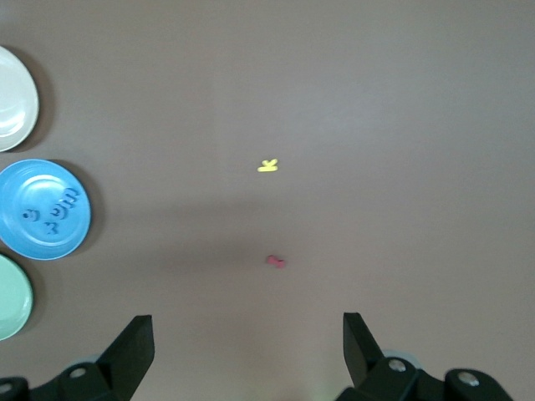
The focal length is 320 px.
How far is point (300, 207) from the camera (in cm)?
62.4
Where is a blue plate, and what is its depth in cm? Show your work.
Position in the image: (45, 209)
Endpoints: (45, 160), (45, 259)
Size in pixels = 259 - 160 = 99 px
True size ≈ 19.5 cm
Distance = focal length · true size / size in pixels = 320 · 19.5 / 99 = 63.0 cm
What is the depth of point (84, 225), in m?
0.63
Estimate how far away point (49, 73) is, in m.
0.60
